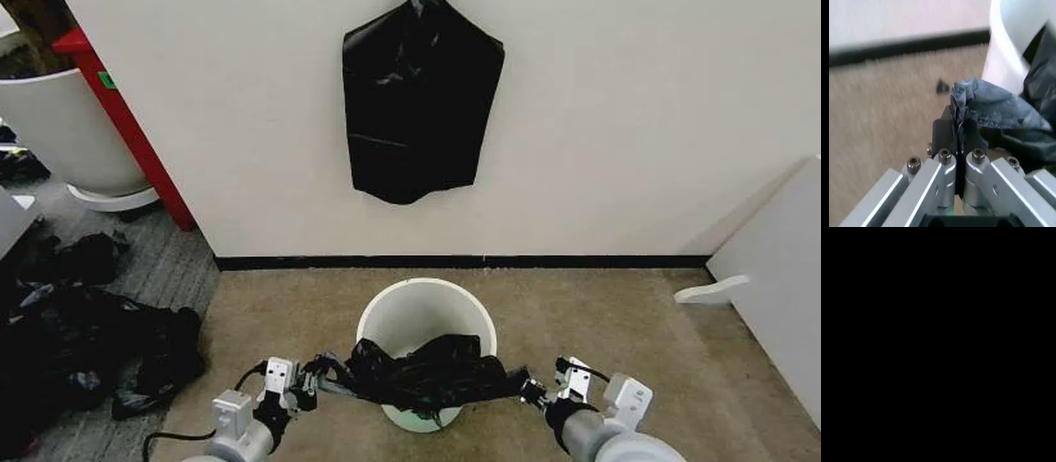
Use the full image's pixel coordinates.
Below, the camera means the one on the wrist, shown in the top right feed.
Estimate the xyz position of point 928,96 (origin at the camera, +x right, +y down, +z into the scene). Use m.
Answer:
(-0.042, -0.040, 0.466)

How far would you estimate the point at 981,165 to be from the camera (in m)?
0.089

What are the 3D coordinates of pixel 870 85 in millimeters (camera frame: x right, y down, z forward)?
(-216, -64, 455)

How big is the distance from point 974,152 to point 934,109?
1.177 ft

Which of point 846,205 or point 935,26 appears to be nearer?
point 846,205

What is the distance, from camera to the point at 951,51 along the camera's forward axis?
57.4 cm

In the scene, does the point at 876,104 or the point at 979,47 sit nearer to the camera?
the point at 876,104

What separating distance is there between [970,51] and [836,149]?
0.493 meters

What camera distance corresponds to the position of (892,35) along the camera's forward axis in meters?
0.477

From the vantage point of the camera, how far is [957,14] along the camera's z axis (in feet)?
1.645

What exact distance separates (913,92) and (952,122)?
1.189ft

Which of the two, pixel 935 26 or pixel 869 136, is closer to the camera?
pixel 869 136

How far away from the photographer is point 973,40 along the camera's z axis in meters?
0.585

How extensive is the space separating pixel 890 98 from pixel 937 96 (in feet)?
0.455

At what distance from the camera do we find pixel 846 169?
0.336 m

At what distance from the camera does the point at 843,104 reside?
41.4 cm

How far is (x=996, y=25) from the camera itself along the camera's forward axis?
0.176 m
